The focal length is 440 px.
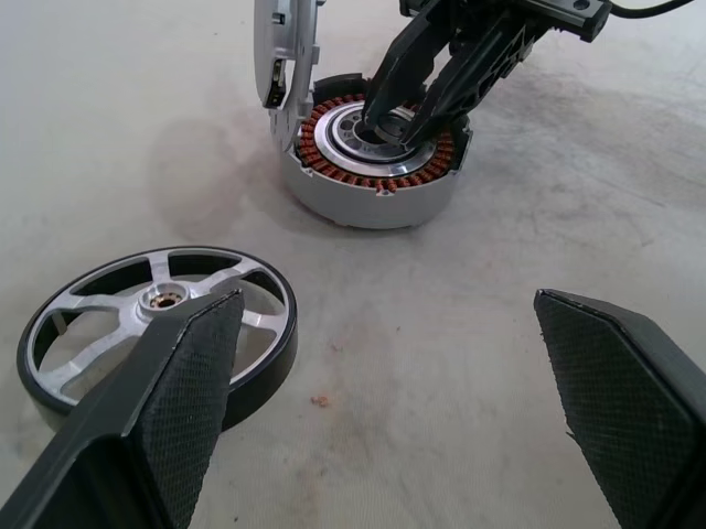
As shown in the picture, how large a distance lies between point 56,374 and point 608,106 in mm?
329

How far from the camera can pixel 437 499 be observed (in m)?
0.135

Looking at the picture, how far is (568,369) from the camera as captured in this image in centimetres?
8.8

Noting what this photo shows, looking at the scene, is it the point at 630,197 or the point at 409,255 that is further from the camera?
the point at 630,197

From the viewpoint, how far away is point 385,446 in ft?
0.472

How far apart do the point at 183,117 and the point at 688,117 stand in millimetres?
321

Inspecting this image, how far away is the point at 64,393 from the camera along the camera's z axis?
0.115 meters

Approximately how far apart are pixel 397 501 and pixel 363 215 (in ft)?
0.365

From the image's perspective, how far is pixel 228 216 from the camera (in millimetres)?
200

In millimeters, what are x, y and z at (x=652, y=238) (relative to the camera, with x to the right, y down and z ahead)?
(149, -14, 212)

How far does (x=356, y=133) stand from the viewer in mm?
209

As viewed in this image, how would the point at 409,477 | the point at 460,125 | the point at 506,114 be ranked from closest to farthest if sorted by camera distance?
the point at 409,477 < the point at 460,125 < the point at 506,114

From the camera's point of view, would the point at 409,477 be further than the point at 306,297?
No

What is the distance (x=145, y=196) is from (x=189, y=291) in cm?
8.6

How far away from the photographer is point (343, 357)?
162mm

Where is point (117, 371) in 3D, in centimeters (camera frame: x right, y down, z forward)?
(-3.6, 1.6, 6.6)

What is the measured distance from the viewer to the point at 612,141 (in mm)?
259

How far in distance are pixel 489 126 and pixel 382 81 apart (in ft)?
0.293

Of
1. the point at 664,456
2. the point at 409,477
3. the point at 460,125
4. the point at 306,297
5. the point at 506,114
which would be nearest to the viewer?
the point at 664,456

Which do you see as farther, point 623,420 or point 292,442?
point 292,442

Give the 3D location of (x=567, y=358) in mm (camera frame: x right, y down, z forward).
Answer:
(44, 19, 88)

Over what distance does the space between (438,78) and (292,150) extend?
0.072 metres

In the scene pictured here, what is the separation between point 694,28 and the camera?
0.365 meters
